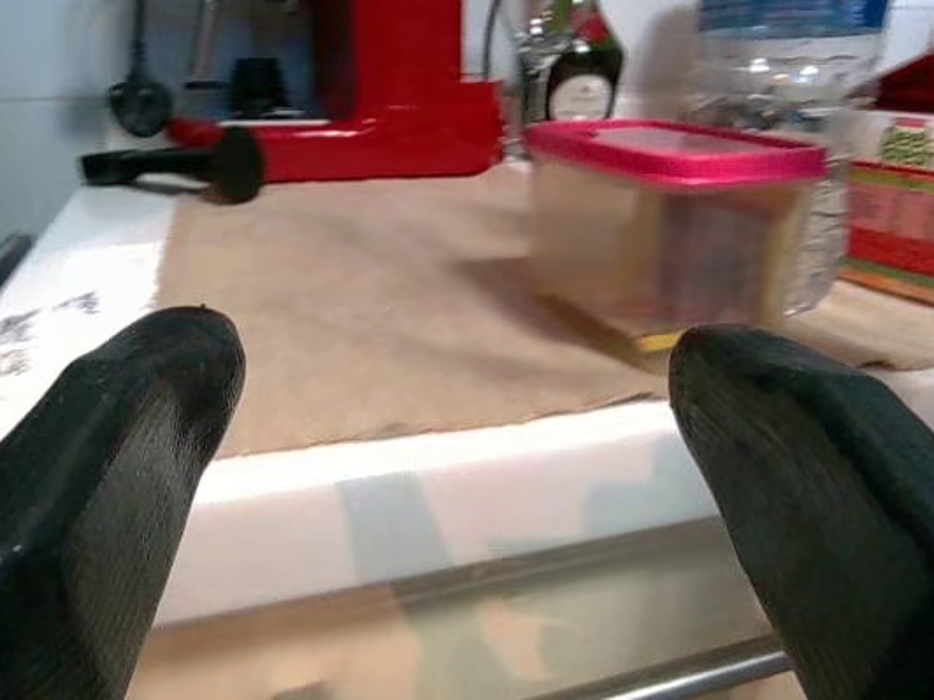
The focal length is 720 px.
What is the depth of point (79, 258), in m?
0.328
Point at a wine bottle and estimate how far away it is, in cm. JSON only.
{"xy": [583, 78], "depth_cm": 63.0}
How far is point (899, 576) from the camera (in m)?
0.059
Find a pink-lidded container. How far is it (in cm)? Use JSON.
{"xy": [668, 225], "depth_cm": 20.5}
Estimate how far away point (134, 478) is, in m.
0.069
